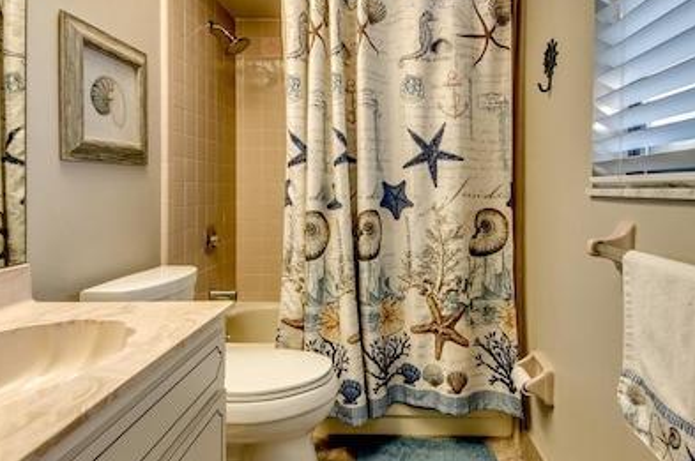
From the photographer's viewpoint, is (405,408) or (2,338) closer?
(2,338)

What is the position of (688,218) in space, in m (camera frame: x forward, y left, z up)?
(0.70, -0.62, 0.02)

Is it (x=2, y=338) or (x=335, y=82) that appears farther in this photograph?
(x=335, y=82)

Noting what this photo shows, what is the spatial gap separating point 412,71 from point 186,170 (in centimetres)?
115

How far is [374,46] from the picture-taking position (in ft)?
5.35

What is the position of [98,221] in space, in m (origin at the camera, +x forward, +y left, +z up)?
(1.47, 0.81, 0.04)

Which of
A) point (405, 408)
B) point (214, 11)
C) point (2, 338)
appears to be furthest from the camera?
point (214, 11)

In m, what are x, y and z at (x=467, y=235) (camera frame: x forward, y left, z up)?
(1.69, -0.51, -0.01)

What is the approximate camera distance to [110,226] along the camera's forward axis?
1.54 metres

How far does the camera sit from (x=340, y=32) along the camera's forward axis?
64.4 inches

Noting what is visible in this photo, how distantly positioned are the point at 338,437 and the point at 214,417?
3.14 feet

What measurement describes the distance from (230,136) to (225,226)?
0.54 m

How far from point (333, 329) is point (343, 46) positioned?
1.15 metres

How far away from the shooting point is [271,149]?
261cm

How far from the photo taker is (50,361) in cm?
99

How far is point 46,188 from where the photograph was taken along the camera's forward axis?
1.26 meters

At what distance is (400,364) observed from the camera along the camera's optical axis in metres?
1.77

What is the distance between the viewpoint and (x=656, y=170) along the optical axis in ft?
2.60

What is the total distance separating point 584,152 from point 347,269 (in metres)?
0.95

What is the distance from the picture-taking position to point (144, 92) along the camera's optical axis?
1.67 metres

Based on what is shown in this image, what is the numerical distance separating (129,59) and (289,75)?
57cm

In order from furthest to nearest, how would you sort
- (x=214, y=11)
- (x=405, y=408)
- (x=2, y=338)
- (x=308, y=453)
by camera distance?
(x=214, y=11), (x=405, y=408), (x=308, y=453), (x=2, y=338)
